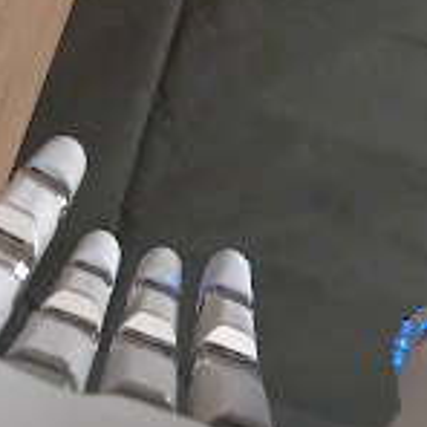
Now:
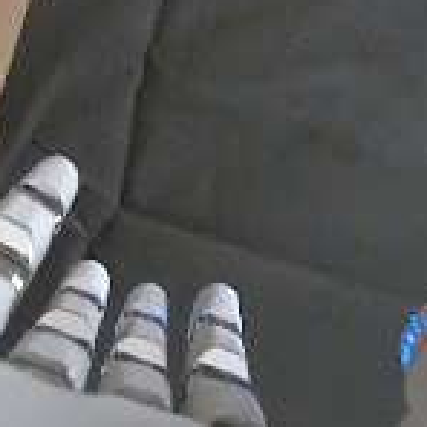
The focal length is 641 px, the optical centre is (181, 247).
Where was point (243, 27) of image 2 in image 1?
[210, 180]
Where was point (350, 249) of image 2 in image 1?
[319, 386]
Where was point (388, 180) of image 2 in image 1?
[350, 318]
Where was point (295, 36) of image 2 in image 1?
[257, 187]
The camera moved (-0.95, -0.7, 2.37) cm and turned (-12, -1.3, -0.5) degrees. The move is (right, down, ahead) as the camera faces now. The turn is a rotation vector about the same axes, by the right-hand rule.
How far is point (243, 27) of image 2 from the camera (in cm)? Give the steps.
Match in image 1: (210, 180)
Lens distortion: small, but non-square pixels can throw off triangulation
Estimated depth ≈ 46.0 cm
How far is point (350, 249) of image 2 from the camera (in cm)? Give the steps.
Match in image 1: (319, 386)
Lens distortion: small, but non-square pixels can throw off triangulation
Estimated depth ≈ 50.4 cm
